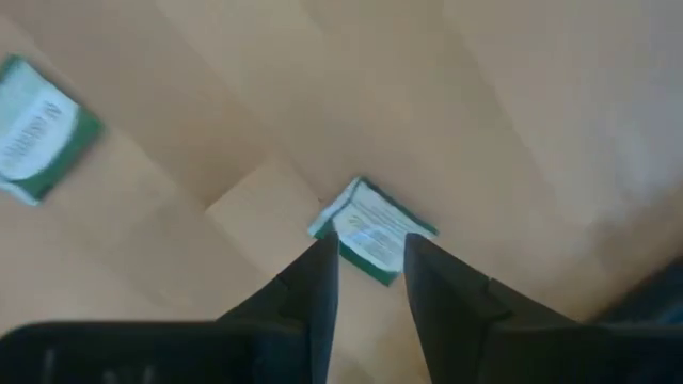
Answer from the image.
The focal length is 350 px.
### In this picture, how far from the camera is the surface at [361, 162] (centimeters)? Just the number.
15.8

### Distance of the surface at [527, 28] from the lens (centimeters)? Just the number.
14.8

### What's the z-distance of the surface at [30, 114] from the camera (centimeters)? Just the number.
14.1

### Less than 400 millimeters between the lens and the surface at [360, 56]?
Yes.

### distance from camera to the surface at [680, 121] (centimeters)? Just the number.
16.4

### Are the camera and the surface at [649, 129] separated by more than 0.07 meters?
Yes.

